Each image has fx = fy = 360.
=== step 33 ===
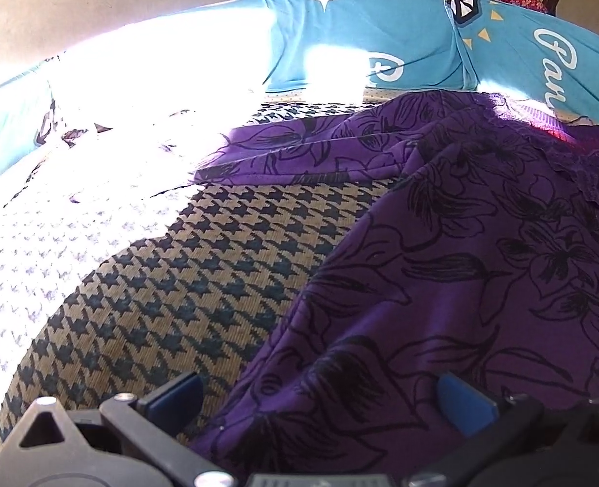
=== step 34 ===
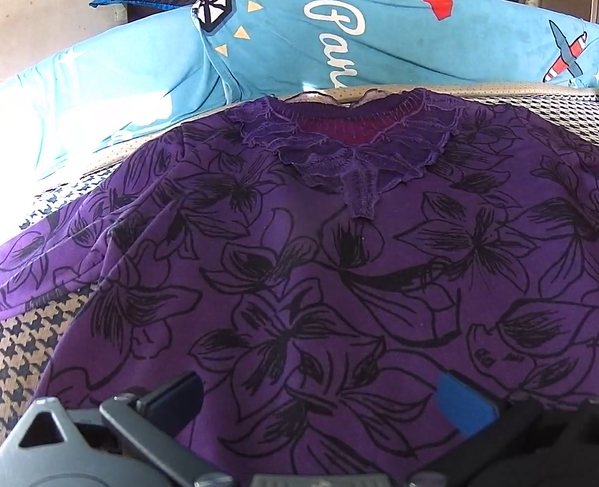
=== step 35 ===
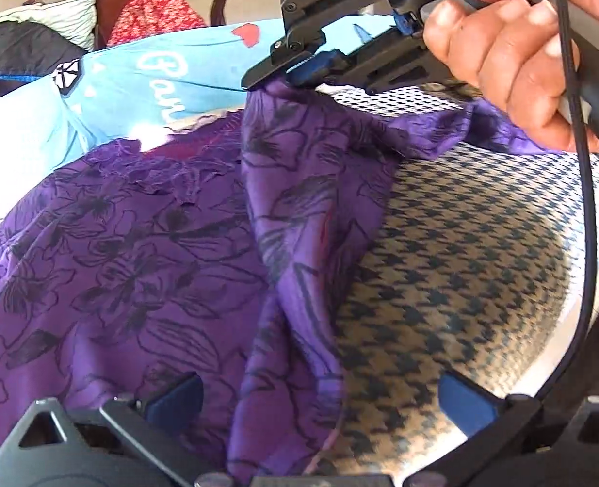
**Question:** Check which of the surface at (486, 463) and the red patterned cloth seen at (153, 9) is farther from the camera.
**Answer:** The red patterned cloth seen at (153, 9).

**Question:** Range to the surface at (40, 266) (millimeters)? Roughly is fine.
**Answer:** About 273 millimeters.

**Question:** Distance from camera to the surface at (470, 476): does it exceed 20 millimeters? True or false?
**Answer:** True.

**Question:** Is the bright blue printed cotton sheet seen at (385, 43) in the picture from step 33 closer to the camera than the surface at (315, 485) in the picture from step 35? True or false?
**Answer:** False.

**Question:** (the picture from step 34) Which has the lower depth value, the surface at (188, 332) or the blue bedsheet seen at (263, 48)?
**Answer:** The surface at (188, 332).

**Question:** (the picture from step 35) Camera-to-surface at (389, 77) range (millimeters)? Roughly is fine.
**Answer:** About 190 millimeters.

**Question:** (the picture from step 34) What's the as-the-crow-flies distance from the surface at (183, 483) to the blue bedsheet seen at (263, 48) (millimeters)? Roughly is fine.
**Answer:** About 483 millimeters.

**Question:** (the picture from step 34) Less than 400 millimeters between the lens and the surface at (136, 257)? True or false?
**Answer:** True.

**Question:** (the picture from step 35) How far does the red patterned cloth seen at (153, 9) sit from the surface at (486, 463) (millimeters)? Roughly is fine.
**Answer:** About 1511 millimeters.

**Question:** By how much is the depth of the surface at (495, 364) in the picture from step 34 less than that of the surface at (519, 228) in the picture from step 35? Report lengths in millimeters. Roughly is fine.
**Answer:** 127 millimeters.

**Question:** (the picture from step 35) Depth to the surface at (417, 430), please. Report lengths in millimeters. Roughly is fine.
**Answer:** About 162 millimeters.

